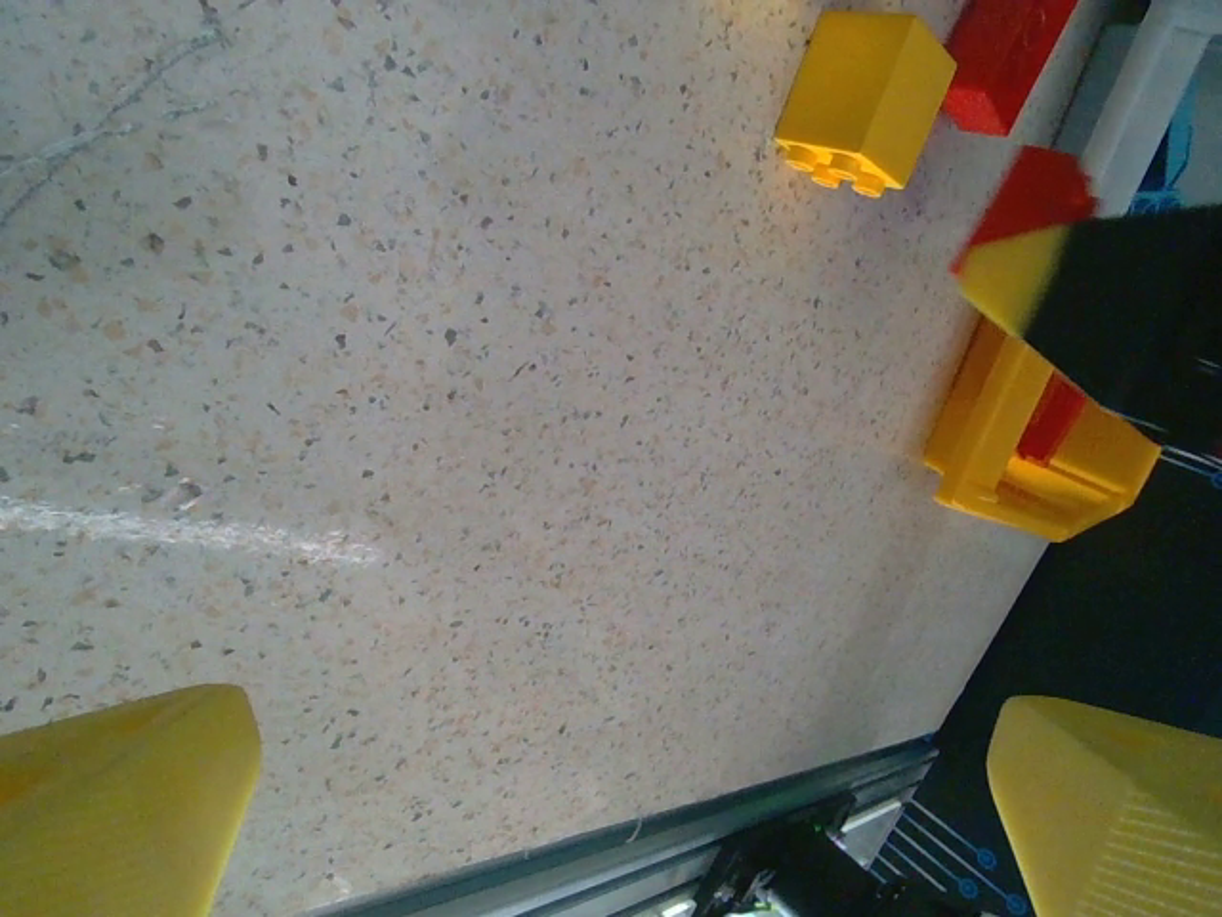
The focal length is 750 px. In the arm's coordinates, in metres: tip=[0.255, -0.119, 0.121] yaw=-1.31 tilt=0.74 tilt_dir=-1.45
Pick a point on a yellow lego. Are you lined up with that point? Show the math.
Yellow lego: pixel (871, 81)
Where the gripper would land, going straight down: (284, 411)
Offset right in the picture ≈ 0.168 m
Offset up in the picture ≈ 0.056 m
Picture right, in the arm's axes = (cos(yaw), sin(yaw)) = (cos(-1.31), sin(-1.31)) = (0.258, -0.966)
Picture up, in the arm's axes = (-sin(yaw), cos(yaw)) = (0.966, 0.258)
Move = offset right * picture right + offset up * picture up = 0.168 * (0.258, -0.966) + 0.056 * (0.966, 0.258) = (0.097, -0.148) m
New position = tip + move = (0.255, -0.119) + (0.097, -0.148) = (0.352, -0.267) m
Distance to move = sqrt(0.097^2 + (-0.148)^2) = 0.177 m
Lined up (within 0.02 m)? 0.177 >= 0.02, so no
